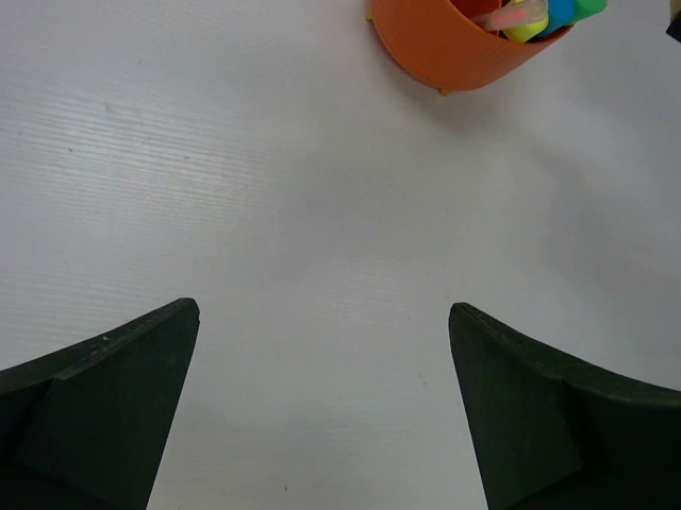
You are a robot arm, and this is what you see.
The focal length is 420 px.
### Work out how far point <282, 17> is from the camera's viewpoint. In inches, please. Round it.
13 in

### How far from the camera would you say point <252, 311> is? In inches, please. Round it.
12 in

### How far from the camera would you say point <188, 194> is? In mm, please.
290 mm

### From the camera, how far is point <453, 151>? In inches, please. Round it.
14 in

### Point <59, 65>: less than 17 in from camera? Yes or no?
Yes

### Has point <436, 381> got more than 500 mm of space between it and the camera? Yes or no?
No

